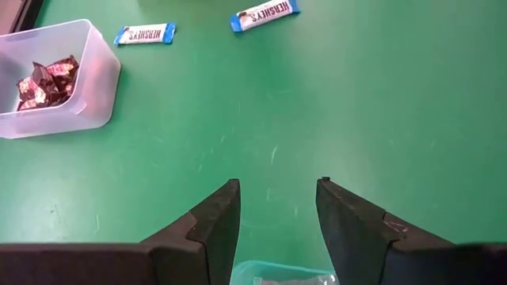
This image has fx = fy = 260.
The distance separating the candy @ (146, 34) from the fingertips is 36 cm.
